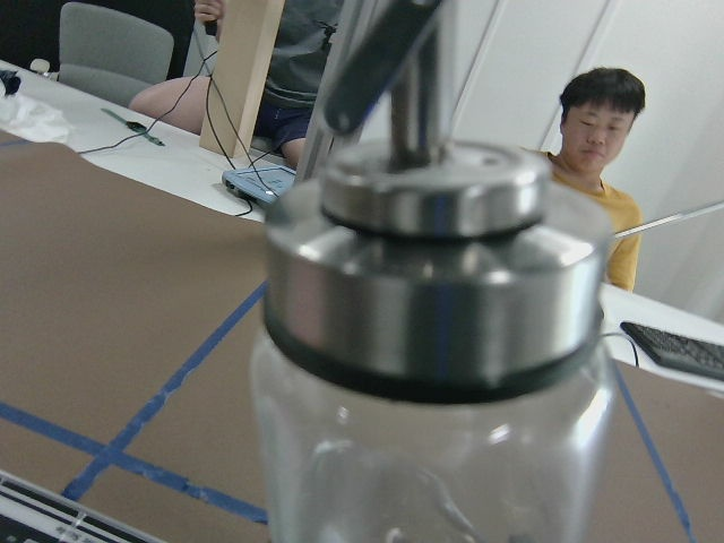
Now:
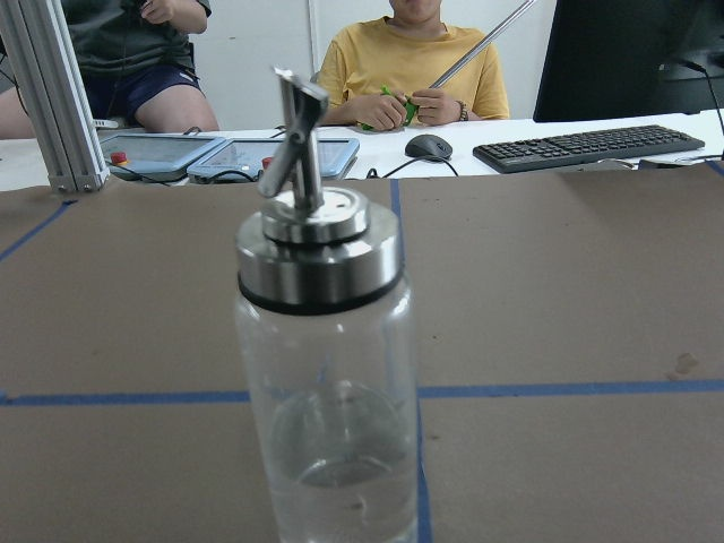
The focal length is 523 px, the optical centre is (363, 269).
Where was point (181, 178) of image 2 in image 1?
hidden
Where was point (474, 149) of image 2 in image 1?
[623, 324]
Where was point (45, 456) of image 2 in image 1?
out of view
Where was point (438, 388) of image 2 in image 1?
out of view
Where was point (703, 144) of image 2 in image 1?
out of view
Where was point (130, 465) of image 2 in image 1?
out of view
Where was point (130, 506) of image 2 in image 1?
out of view
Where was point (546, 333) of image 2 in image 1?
out of view
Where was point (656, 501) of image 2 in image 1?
out of view
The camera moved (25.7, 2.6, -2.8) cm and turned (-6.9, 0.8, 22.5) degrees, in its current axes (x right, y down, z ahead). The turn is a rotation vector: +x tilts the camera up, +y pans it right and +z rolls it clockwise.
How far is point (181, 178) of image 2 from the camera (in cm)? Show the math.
Same point in image 1: hidden, so can't triangulate
Estimated depth ≈ 99.7 cm
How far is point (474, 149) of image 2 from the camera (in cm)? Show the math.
Same point in image 1: (623, 324)
Lens distortion: small
Corrected for the turn = (623, 324) rotated by (6.9, -0.8, -22.5) degrees = (605, 160)
Shift in x = 605 - 474 = 131 px
Pixels from centre = 605 - 363 = 242 px
Depth = (focal length × move right - pixels from centre × move ahead) / shift = (523 × 25.7 - 242 × (-2.8)) / 131 = (13441.1 - (-677.6)) / 131 = 14118.7 / 131 = 107.8 cm
